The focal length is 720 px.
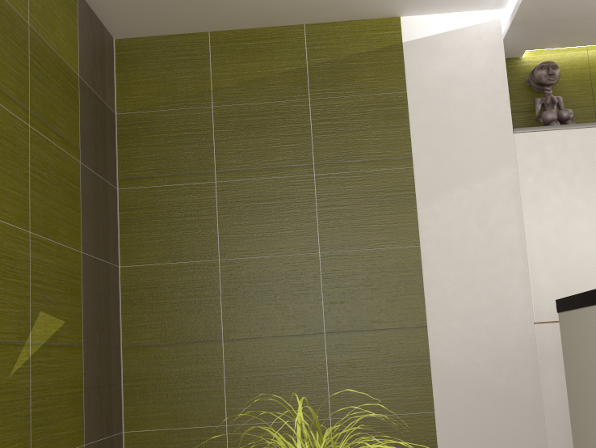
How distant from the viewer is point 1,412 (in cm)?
238

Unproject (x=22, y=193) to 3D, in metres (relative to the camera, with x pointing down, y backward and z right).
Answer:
(-0.11, -2.69, -1.02)

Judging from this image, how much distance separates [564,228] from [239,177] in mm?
1702

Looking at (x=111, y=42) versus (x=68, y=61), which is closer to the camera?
(x=68, y=61)

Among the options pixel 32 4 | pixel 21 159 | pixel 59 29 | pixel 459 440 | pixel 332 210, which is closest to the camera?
pixel 21 159

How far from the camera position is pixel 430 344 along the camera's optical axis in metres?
3.57

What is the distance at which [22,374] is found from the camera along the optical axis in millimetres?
2557

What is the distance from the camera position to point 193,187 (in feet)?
12.5

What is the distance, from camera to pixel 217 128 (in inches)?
152

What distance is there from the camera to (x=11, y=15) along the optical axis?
2727 millimetres

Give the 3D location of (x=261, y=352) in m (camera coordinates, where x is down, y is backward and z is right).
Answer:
(0.65, -3.62, -0.19)

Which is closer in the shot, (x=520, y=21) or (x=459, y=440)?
(x=459, y=440)

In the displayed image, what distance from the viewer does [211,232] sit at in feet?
12.3

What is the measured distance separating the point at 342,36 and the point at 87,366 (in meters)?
2.14

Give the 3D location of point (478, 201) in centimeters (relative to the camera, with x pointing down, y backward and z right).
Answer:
(-11, -368, 94)

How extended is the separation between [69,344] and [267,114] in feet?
5.20

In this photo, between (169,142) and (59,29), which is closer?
(59,29)

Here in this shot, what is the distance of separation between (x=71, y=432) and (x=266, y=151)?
1690mm

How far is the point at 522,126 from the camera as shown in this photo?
4.22 meters

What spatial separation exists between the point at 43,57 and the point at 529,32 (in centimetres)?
255

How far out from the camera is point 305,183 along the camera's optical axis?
3765mm

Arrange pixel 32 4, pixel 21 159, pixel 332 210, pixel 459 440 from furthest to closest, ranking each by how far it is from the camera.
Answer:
pixel 332 210 → pixel 459 440 → pixel 32 4 → pixel 21 159

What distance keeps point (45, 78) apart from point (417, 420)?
2312 mm
